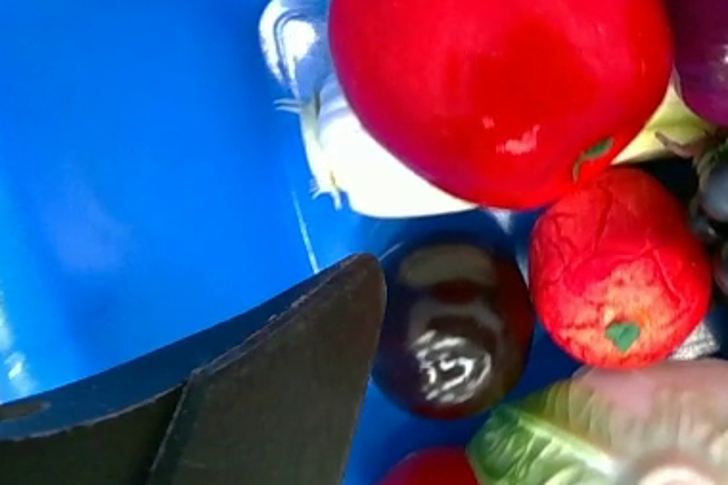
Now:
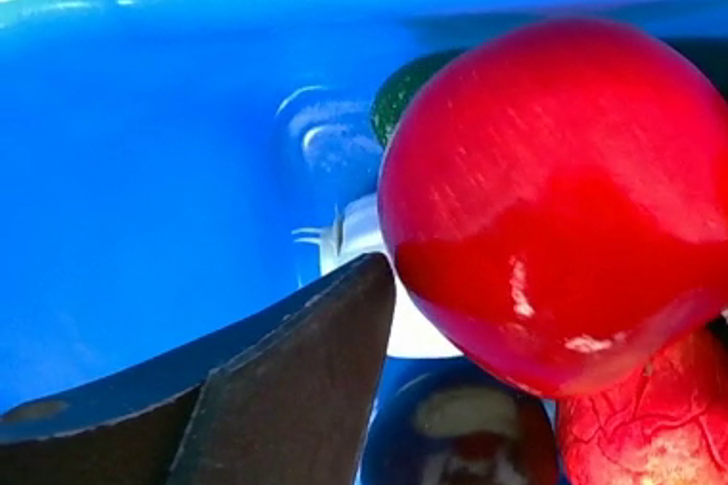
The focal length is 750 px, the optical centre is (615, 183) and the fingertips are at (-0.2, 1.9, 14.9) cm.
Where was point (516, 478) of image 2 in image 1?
[494, 319]
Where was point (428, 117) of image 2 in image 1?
out of view
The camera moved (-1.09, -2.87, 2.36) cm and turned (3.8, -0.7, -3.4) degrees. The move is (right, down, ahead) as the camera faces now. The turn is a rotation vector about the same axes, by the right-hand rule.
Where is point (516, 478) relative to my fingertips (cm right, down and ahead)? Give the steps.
Match in image 1: (494, 319)
Lens distortion: small
Without the rotation = (494, 319) rotated by (-3.8, 0.7, 3.4) degrees = (492, 363)
Shift in y = 363 - 478 = -115 px
Pixels from centre = 363 - 183 = 180 px
Depth = (focal length × move down - pixels from centre × move ahead) / shift = (750 × (-2.87) - 180 × 2.36) / (-115) = (-2152.5 - 424.8) / (-115) = -2577.3 / (-115) = 22.4 cm
Right of the camera = (x - centre x) × depth / focal length = (516 - 615) × 22.4 / 750 = -3.0 cm
Down from the camera = (y - centre y) × depth / focal length = (478 - 183) × 22.4 / 750 = 8.8 cm
From the fingertips = (right, down, depth) - fingertips = (-3.0, 8.8, 22.4) - (-0.2, 1.9, 14.9) = (-2.8, 6.9, 7.5) cm
Is that point where the fingertips would close? no
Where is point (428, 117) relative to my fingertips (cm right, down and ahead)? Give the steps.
Match in image 1: out of view, so can't triangulate
Depth ≈ 13.3 cm
Right of the camera = (x - centre x) × depth / focal length = (428 - 615) × 13.3 / 750 = -3.3 cm
Down from the camera = (y - centre y) × depth / focal length = (117 - 183) × 13.3 / 750 = -1.2 cm
From the fingertips = (right, down, depth) - fingertips = (-3.3, -1.2, 13.3) - (-0.2, 1.9, 14.9) = (-3.1, -3.1, -1.6) cm
Is that point where the fingertips would close? no
